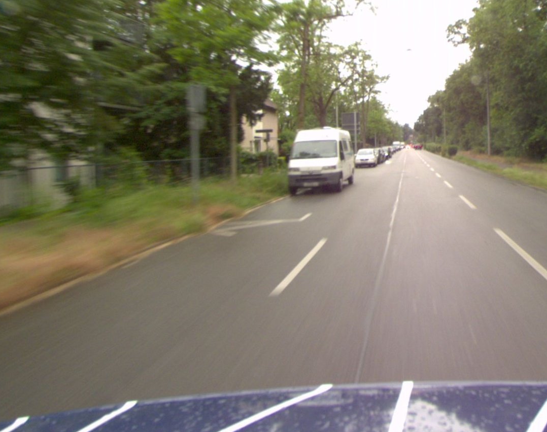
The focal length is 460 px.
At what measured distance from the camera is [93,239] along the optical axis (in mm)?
9297

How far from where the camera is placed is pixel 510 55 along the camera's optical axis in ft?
110

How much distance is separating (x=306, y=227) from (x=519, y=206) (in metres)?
6.11

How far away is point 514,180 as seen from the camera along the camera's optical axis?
63.6 ft

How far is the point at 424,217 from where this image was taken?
1066cm

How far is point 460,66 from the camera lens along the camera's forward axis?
69.3m

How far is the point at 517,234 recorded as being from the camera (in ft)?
25.7

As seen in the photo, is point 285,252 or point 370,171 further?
point 370,171

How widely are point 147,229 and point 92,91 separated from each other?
666 cm

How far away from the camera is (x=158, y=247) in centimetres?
944

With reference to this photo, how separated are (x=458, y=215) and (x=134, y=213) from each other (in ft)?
22.8

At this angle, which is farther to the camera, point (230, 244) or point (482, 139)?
point (482, 139)

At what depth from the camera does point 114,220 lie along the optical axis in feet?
28.9

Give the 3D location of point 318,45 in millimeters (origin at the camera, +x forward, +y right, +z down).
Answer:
(26534, 2674, -9919)

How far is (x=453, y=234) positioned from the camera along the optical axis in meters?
8.25

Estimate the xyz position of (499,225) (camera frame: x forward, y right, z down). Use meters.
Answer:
(8.75, 4.61, 0.28)

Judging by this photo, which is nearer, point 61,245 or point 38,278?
point 38,278

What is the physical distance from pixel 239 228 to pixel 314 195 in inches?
257

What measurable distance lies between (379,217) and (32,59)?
992 cm

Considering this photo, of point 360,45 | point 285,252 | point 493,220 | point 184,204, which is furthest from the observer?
point 360,45

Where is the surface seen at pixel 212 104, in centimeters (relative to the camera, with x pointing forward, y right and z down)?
(2305, -260, -527)

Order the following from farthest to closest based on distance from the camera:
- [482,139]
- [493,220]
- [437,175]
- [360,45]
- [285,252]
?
[482,139]
[360,45]
[437,175]
[493,220]
[285,252]

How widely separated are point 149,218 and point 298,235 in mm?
2834
